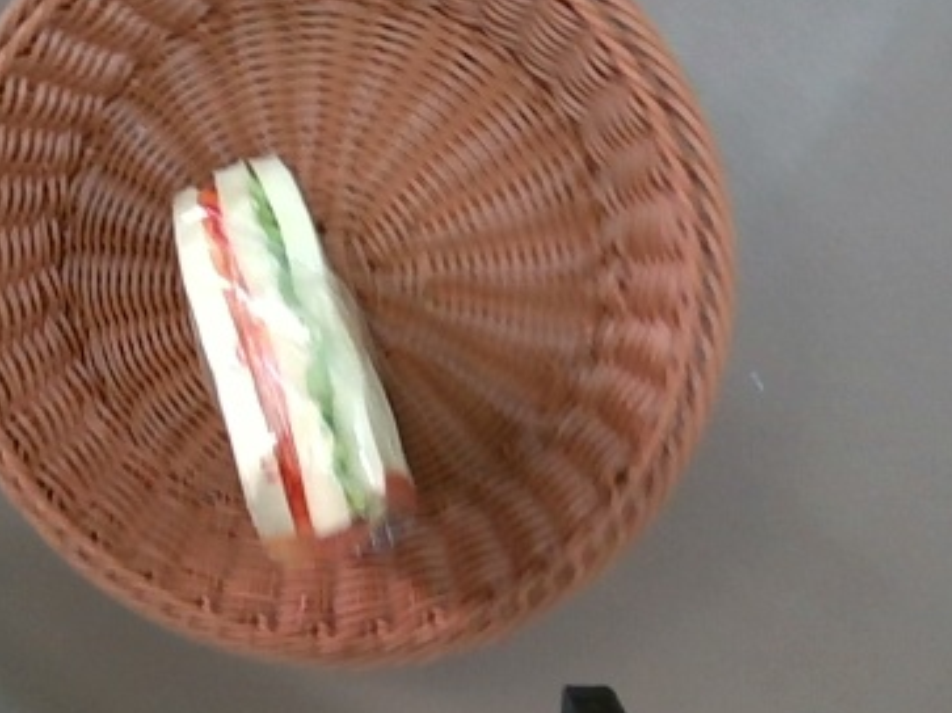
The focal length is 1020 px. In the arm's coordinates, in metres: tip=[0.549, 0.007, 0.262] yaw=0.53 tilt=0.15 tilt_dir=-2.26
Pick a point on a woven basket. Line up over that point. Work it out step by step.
Woven basket: at (489, 127)
Going straight down, the gripper lands at: (367, 377)
Gap right in the image ~ 0.038 m
Gap up in the image ~ 0.077 m
Image right, in the arm's axes = (cos(yaw), sin(yaw)) = (cos(0.53), sin(0.53)) = (0.863, 0.506)
Image up, in the arm's axes = (-sin(yaw), cos(yaw)) = (-0.506, 0.863)
Move = gap right * image right + gap up * image up = 0.038 * (0.863, 0.506) + 0.077 * (-0.506, 0.863) = (-0.006, 0.086) m
Target = tip + move = (0.549, 0.007) + (-0.006, 0.086) = (0.543, 0.093) m
Length of the move = sqrt((-0.006)**2 + 0.086**2) = 0.086 m
Lined up to begin with (within 0.02 m)? 0.086 >= 0.02, so no
